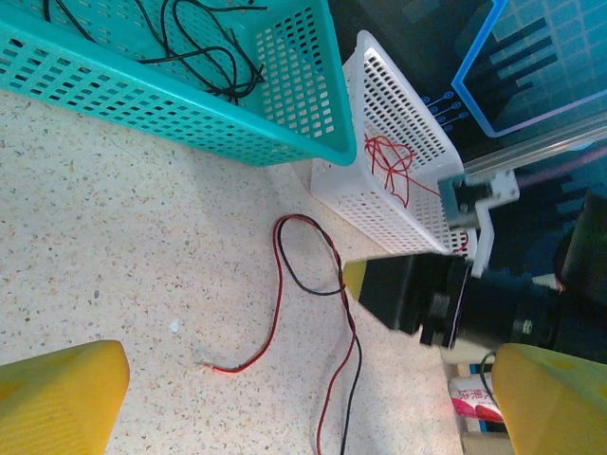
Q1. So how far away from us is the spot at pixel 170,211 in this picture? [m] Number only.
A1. 0.314

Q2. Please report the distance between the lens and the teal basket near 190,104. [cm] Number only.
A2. 22.8

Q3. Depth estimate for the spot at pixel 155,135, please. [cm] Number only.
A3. 31.6

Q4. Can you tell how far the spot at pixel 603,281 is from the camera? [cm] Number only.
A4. 20.6

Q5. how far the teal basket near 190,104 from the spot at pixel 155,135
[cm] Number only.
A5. 10.5

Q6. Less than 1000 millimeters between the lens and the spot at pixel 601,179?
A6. yep

